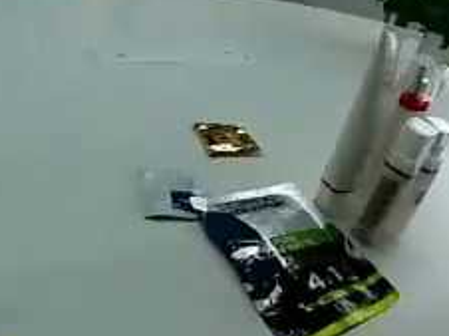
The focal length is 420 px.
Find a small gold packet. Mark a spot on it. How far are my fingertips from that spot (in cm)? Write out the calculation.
Where the fingertips would meet: at (242, 326), depth: about 12.4 cm
Small gold packet: at (225, 140), depth: about 46.7 cm
Forward = object depth - fingertip depth = 46.7 - 12.4 = 34.3 cm
Right of the fingertips: about -2.5 cm
Down from the fingertips: about -7.7 cm
Total distance = sqrt(forward^2 + right^2 + down^2) = sqrt(34.3^2 + (-2.5)^2 + (-7.7)^2) = 35.2 cm
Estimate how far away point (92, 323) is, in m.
0.235
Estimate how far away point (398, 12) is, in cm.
103.2
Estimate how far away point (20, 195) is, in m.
0.306
